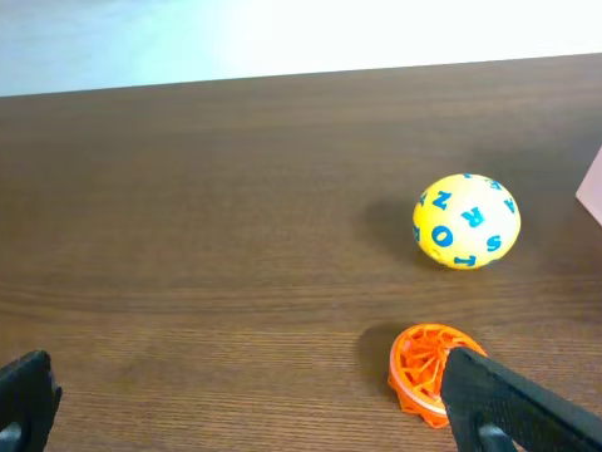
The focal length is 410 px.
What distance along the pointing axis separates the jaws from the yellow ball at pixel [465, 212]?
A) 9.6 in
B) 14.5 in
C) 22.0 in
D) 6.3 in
D) 6.3 in
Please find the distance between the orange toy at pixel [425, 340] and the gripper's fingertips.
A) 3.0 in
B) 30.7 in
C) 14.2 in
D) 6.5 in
D) 6.5 in
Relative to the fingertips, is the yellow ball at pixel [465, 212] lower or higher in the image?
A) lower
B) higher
B) higher
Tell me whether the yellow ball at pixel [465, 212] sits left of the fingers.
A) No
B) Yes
A) No
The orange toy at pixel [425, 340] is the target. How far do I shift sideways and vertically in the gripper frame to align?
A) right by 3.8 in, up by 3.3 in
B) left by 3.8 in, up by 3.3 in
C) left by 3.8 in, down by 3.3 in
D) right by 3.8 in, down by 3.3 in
D) right by 3.8 in, down by 3.3 in
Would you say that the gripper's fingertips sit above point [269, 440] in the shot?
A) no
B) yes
B) yes
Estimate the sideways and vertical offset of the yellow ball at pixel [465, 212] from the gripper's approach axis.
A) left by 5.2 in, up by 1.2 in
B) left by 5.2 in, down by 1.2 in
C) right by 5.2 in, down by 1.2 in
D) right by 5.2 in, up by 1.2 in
C) right by 5.2 in, down by 1.2 in
